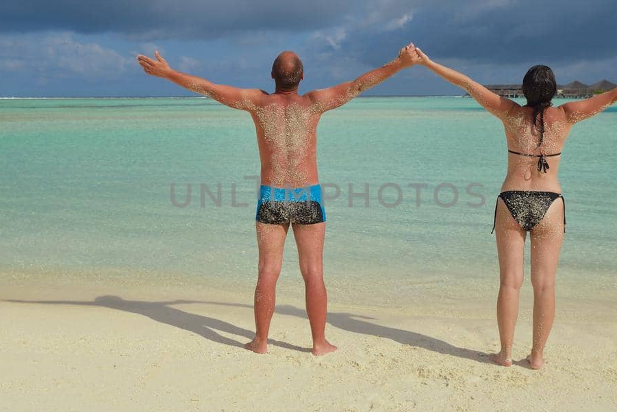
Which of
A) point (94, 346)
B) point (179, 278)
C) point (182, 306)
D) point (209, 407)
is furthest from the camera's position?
point (179, 278)

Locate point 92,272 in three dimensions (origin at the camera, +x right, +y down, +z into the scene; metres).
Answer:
(-2.66, 0.83, 7.93)

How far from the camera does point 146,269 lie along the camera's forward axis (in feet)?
26.5

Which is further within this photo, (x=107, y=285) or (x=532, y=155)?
(x=107, y=285)

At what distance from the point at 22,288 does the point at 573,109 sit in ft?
19.8

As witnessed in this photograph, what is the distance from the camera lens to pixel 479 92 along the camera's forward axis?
4.56 meters

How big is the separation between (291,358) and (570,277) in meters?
4.12

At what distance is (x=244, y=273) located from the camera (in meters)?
7.98

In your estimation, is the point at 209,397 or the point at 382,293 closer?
the point at 209,397

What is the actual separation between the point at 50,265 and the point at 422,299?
476 centimetres

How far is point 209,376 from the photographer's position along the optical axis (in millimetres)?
4442

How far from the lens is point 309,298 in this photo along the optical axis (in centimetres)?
490

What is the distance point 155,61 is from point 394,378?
302cm

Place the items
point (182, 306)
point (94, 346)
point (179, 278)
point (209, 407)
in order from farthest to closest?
point (179, 278) → point (182, 306) → point (94, 346) → point (209, 407)

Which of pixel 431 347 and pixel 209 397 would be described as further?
pixel 431 347

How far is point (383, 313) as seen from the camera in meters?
6.27

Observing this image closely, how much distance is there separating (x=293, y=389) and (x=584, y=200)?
1021 centimetres

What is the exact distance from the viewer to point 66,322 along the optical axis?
5579mm

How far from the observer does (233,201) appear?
13.3 meters

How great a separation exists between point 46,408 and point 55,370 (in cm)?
60

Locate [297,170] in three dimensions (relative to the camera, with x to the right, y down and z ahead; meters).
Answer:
(-0.08, -0.27, 4.83)

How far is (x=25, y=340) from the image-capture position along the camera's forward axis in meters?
5.02

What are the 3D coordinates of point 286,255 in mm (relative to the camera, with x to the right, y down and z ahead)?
(-306, 707, 9038)
